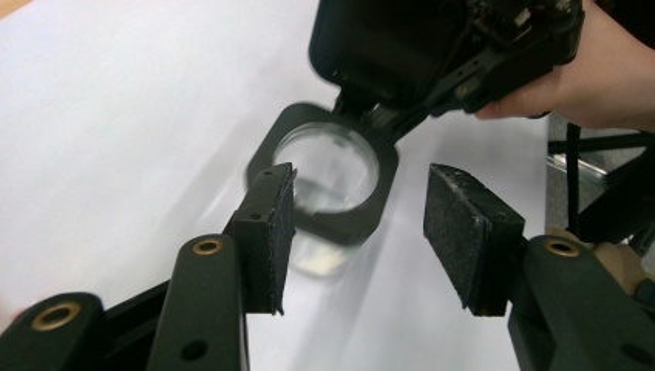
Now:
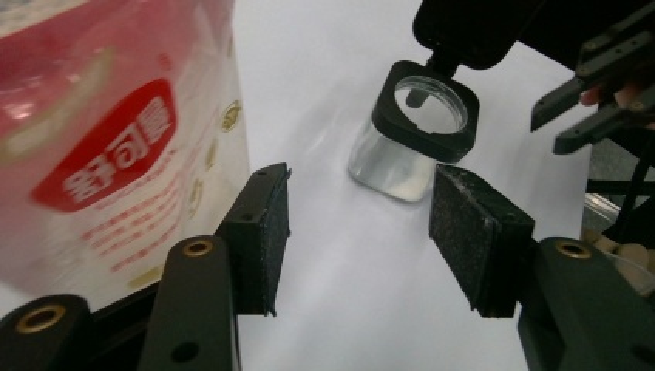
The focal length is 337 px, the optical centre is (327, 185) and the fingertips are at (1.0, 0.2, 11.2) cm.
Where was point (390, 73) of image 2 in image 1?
[277, 121]
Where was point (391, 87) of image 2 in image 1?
[277, 140]
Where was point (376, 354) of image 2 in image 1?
out of view
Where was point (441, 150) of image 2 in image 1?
[335, 236]
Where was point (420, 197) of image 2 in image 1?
[336, 271]
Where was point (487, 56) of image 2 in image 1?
[407, 92]
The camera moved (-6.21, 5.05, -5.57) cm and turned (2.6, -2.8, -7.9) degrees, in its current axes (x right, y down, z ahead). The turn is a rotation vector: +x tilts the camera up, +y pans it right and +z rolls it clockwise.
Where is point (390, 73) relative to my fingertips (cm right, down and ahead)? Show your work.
In image 1: (277, 121)
Lens distortion: small
Corrected for the turn = (277, 121) rotated by (-2.6, 2.8, 7.9) degrees = (302, 132)
Disparity in x = 302 - 390 = -88 px
Pixels from centre = 302 - 327 = -25 px
Depth = (focal length × move right - pixels from centre × move ahead) / disparity = (337 × (-6.21) - (-25) × (-5.57)) / (-88) = (-2092.77 - 139.25) / (-88) = -2232.02 / (-88) = 25.4 cm
Right of the camera = (x - centre x) × depth / focal length = (390 - 327) × 25.4 / 337 = 4.7 cm
Down from the camera = (y - centre y) × depth / focal length = (73 - 185) × 25.4 / 337 = -8.4 cm
From the fingertips = (right, down, depth) - fingertips = (4.7, -8.4, 25.4) - (1.0, 0.2, 11.2) = (3.7, -8.6, 14.2) cm
Would the fingertips close on that exact spot? no
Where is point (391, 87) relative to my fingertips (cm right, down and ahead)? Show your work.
In image 1: (277, 140)
Lens distortion: small
Corrected for the turn = (277, 140) rotated by (-2.6, 2.8, 7.9) degrees = (299, 150)
Disparity in x = 299 - 391 = -92 px
Pixels from centre = 299 - 327 = -28 px
Depth = (focal length × move right - pixels from centre × move ahead) / disparity = (337 × (-6.21) - (-28) × (-5.57)) / (-92) = (-2092.77 - 155.96) / (-92) = -2248.73 / (-92) = 24.4 cm
Right of the camera = (x - centre x) × depth / focal length = (391 - 327) × 24.4 / 337 = 4.6 cm
Down from the camera = (y - centre y) × depth / focal length = (87 - 185) × 24.4 / 337 = -7.1 cm
From the fingertips = (right, down, depth) - fingertips = (4.6, -7.1, 24.4) - (1.0, 0.2, 11.2) = (3.6, -7.3, 13.2) cm
Would the fingertips close on that exact spot? no
